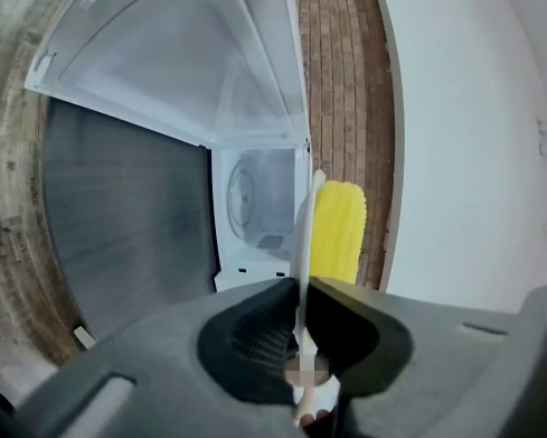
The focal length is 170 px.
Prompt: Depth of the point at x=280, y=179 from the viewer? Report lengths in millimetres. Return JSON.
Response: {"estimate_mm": 634}

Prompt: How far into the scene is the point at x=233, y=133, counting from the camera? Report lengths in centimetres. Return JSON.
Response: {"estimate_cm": 29.8}

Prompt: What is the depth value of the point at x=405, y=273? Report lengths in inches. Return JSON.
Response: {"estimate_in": 27.8}

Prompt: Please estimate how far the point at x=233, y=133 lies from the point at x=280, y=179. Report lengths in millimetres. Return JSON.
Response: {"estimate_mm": 352}

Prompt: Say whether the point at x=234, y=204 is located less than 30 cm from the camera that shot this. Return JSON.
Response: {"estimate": false}

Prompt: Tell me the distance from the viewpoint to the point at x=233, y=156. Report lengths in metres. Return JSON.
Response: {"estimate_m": 0.432}

